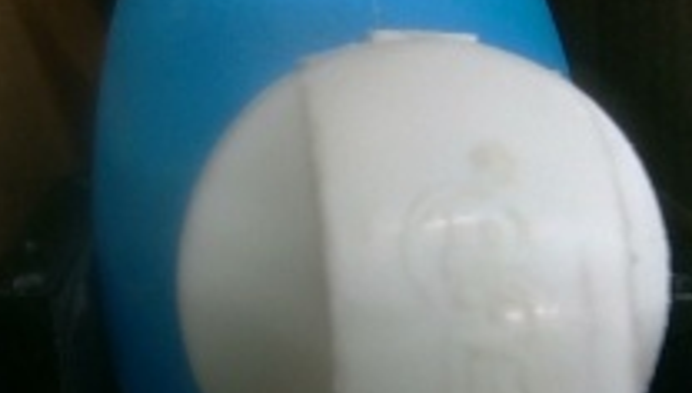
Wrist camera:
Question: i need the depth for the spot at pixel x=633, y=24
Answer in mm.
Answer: 98mm

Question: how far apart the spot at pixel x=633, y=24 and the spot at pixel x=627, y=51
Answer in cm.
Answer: 0.8cm

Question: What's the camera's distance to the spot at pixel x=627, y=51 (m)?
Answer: 0.092m

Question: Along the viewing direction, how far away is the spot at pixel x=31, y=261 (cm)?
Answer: 7.2cm

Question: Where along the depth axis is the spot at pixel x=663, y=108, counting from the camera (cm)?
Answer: 9.1cm

